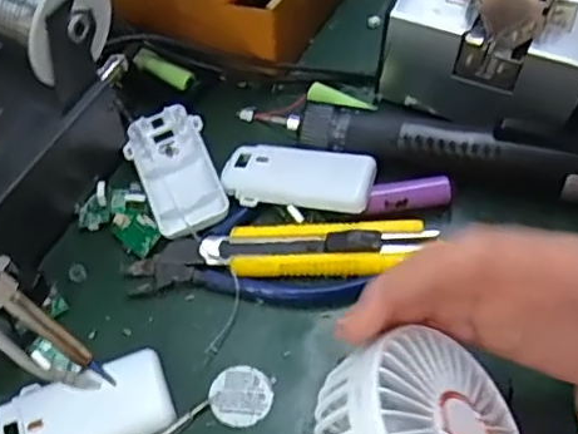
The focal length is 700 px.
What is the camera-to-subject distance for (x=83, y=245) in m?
0.431

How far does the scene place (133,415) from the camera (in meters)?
0.367

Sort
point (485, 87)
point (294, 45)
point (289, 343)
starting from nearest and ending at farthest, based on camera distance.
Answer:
point (289, 343), point (485, 87), point (294, 45)

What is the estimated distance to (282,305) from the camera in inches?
16.23

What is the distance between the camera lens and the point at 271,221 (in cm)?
43.3

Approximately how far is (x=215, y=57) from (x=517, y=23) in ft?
0.655

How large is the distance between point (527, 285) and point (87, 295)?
0.251 metres

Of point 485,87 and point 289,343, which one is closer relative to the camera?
point 289,343

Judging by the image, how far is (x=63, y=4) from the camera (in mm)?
361

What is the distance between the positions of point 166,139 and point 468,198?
20.1 cm

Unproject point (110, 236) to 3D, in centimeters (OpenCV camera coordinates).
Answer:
(-11.1, 1.2, 43.4)

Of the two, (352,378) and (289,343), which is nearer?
(352,378)

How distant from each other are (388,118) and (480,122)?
6.9 centimetres

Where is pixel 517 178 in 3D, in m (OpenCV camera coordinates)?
(0.140, -0.023, 0.440)

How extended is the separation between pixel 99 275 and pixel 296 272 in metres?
0.119

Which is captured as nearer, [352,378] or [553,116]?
[352,378]

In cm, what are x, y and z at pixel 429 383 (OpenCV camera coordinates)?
(5.5, 6.6, 28.2)

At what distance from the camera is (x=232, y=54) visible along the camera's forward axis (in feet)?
1.601

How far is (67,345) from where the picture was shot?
0.919ft

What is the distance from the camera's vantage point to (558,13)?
0.421 m

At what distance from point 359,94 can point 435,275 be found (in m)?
0.255

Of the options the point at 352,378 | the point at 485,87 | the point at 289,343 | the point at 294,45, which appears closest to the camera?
the point at 352,378

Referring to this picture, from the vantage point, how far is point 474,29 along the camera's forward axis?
1.425ft
